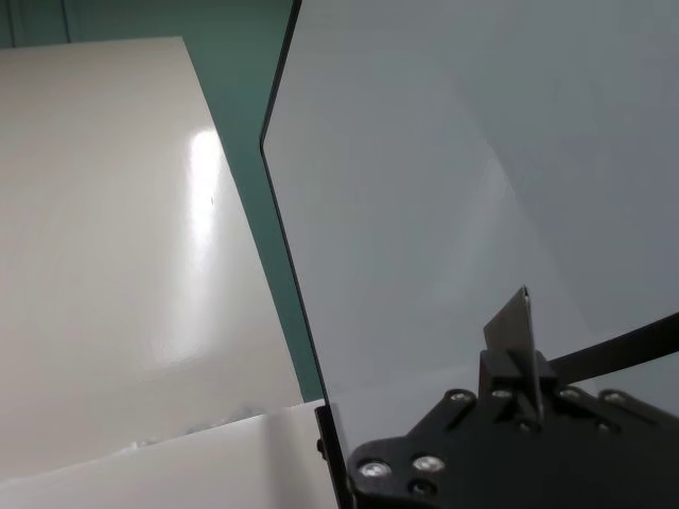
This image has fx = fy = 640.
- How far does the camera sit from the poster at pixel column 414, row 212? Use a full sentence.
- From the look of it, the poster at pixel column 414, row 212 is 0.526 m from the camera.
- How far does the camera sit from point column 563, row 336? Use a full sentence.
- From the look of it, point column 563, row 336 is 0.388 m from the camera.
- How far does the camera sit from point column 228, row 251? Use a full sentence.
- From the look of it, point column 228, row 251 is 1.382 m from the camera.
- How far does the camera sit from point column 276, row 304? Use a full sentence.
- From the look of it, point column 276, row 304 is 1.465 m from the camera.
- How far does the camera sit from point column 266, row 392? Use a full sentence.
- From the look of it, point column 266, row 392 is 1.206 m from the camera.
